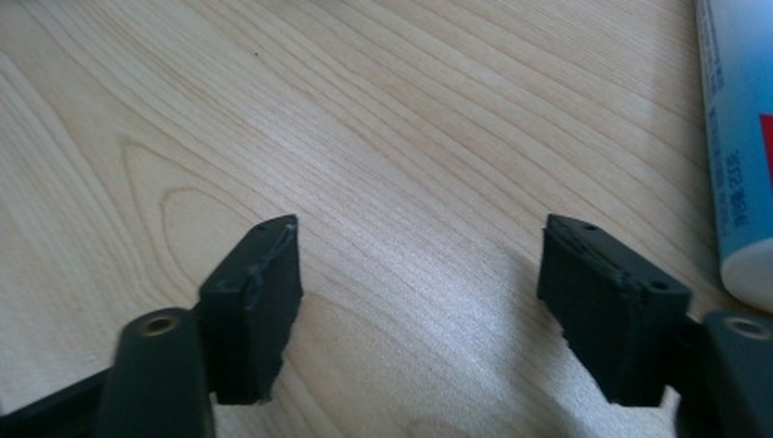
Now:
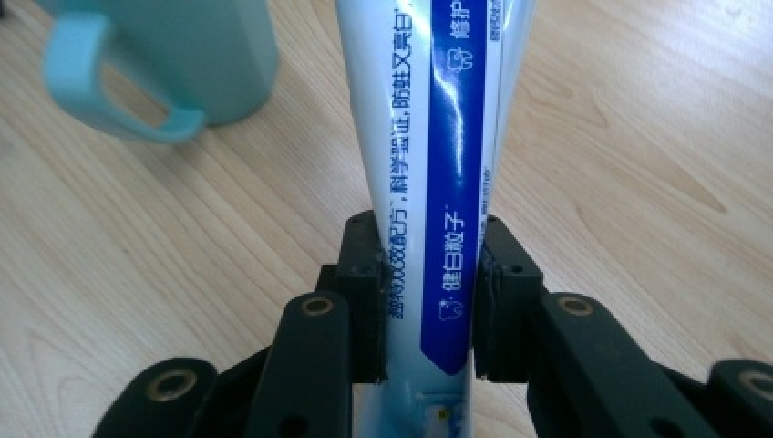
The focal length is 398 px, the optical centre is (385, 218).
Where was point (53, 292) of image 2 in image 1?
[157, 97]
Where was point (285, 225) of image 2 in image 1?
[462, 26]
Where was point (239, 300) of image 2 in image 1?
[417, 97]
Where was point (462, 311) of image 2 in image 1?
out of view
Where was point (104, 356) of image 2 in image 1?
[229, 163]
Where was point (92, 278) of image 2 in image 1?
[209, 81]
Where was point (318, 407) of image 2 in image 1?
on the gripper
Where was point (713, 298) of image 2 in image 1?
out of view
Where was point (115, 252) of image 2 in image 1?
[241, 56]
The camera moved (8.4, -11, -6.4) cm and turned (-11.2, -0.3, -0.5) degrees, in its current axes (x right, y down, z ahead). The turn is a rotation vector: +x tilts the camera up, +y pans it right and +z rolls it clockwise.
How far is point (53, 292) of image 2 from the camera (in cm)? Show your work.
In image 1: (157, 97)
Lens distortion: small
Without the rotation = (157, 97) rotated by (11.2, 0.3, 0.5) degrees = (142, 4)
Disparity in y = 4 - 292 = -288 px
Pixels from centre = 4 - 218 = -214 px
Depth = (focal length · move down - pixels from centre · move ahead) / disparity = (398 · (-11) - (-214) · (-6.4)) / (-288) = (-4378 - 1369.6) / (-288) = -5747.6 / (-288) = 20.0 cm
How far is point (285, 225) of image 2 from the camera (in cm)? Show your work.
In image 1: (462, 26)
Lens distortion: small
Without the rotation = (462, 26) rotated by (11.2, 0.3, 0.5) degrees = (476, -81)
Disparity in y = -81 - 225 = -306 px
Pixels from centre = -81 - 218 = -299 px
Depth = (focal length · move down - pixels from centre · move ahead) / disparity = (398 · (-11) - (-299) · (-6.4)) / (-306) = (-4378 - 1913.6) / (-306) = -6291.6 / (-306) = 20.6 cm
